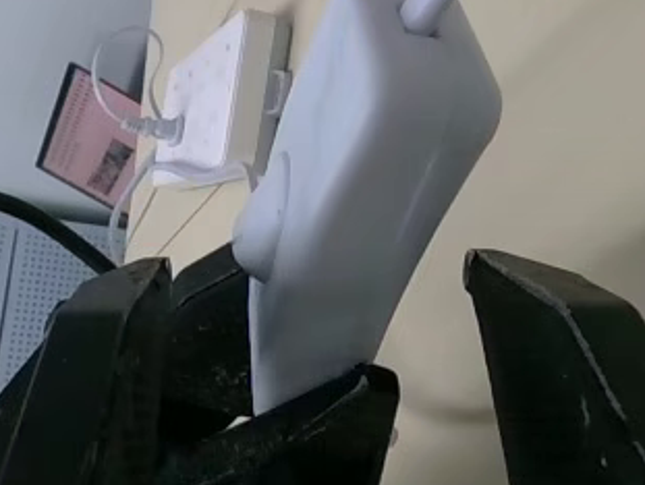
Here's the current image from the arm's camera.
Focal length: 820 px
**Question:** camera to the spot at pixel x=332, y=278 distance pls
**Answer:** 3.7 in

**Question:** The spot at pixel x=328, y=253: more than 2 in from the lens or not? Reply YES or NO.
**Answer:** YES

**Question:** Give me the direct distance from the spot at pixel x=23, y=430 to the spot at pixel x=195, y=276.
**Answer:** 2.3 in

